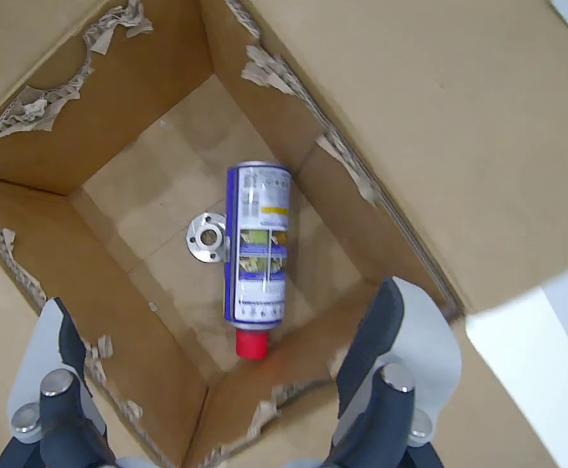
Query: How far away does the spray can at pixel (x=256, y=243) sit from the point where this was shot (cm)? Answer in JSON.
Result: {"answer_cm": 29.5}
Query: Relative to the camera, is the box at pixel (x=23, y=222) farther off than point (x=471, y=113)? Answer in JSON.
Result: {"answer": true}
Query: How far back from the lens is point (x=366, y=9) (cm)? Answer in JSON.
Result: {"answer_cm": 19.2}
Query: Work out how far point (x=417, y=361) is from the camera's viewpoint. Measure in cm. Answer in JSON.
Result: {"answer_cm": 8.4}
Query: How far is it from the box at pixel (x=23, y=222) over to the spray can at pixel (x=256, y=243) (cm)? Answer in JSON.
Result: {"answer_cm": 20.4}
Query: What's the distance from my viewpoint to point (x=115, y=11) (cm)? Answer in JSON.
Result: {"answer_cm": 20.1}
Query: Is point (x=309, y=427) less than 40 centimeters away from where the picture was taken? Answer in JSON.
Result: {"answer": true}
